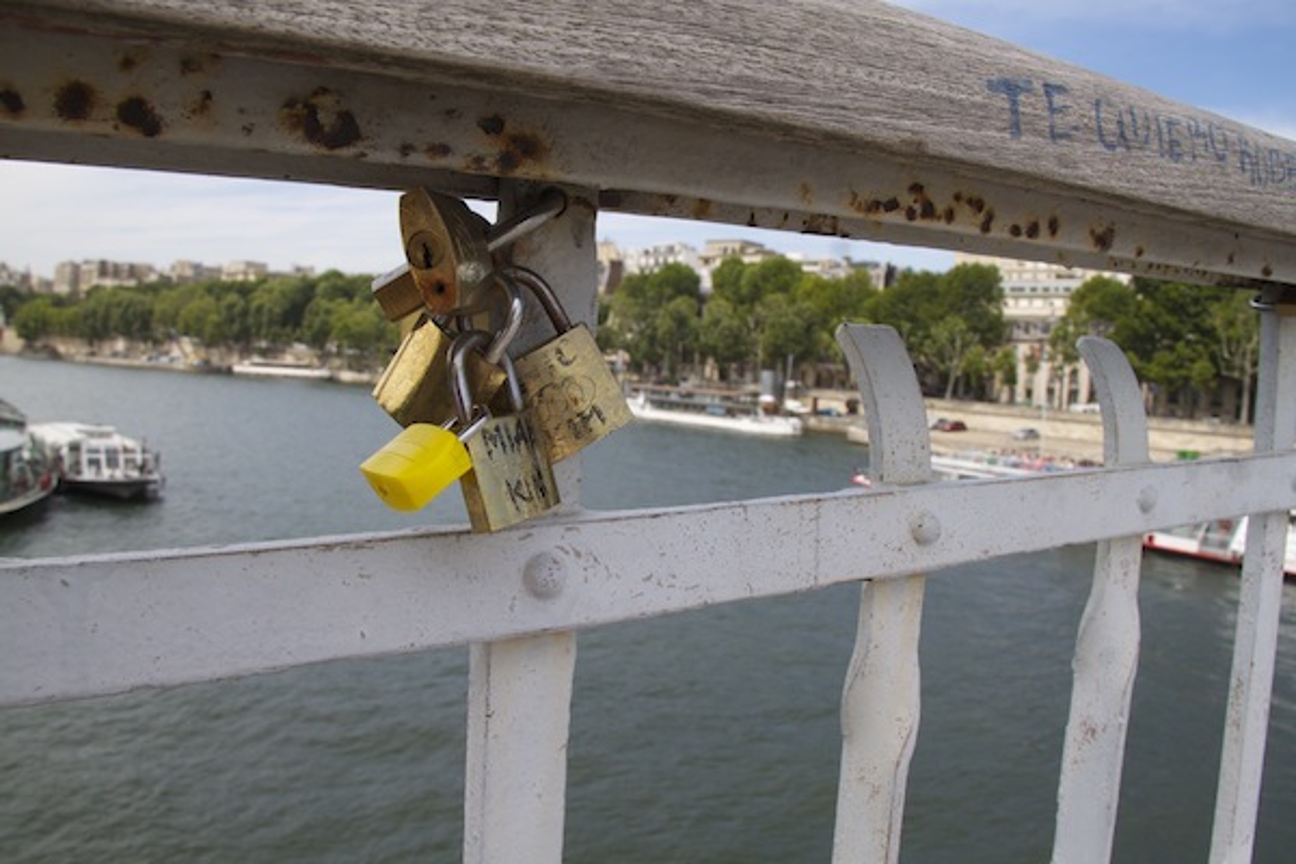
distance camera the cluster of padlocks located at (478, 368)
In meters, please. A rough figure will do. 0.57 meters
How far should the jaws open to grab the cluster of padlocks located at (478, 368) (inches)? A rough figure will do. 3 inches
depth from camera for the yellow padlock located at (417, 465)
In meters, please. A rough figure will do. 0.57 meters
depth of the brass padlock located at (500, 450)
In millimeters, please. 571 millimeters
